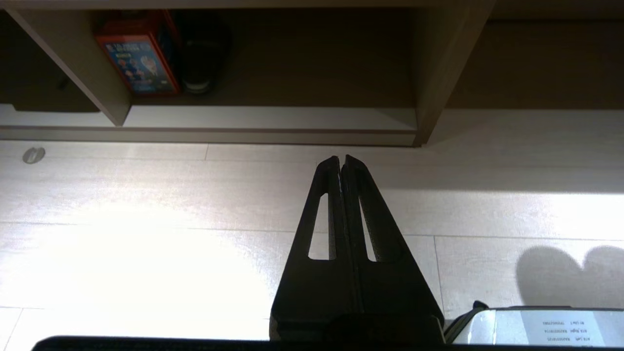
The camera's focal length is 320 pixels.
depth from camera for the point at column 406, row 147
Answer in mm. Approximately 864 millimetres.
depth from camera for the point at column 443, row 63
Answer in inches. Approximately 25 inches.
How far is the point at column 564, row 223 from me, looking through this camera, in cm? Approximately 75 centimetres.
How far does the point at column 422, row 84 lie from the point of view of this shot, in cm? Approximately 76 centimetres.
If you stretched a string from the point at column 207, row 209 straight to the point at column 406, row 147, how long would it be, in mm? Approximately 548 millimetres.
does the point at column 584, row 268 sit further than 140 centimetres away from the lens No.
